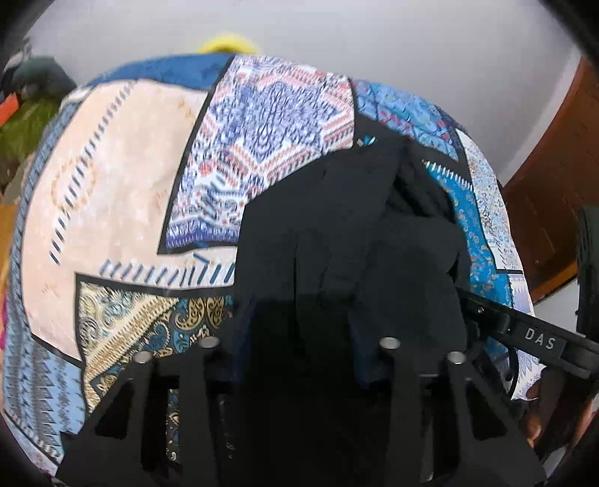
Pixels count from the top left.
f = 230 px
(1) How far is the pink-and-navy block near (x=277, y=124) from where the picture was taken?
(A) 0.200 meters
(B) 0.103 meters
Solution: (A) 0.200 meters
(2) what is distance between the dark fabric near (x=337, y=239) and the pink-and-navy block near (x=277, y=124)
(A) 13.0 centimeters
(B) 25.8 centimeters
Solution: (A) 13.0 centimeters
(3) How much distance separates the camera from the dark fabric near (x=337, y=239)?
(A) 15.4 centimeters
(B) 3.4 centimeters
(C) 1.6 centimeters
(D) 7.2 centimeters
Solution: (A) 15.4 centimeters
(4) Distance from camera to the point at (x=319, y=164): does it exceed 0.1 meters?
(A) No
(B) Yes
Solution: (B) Yes
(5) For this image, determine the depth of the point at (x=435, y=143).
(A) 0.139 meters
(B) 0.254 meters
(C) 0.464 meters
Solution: (B) 0.254 meters
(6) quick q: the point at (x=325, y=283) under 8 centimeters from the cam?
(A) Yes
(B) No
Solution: (B) No
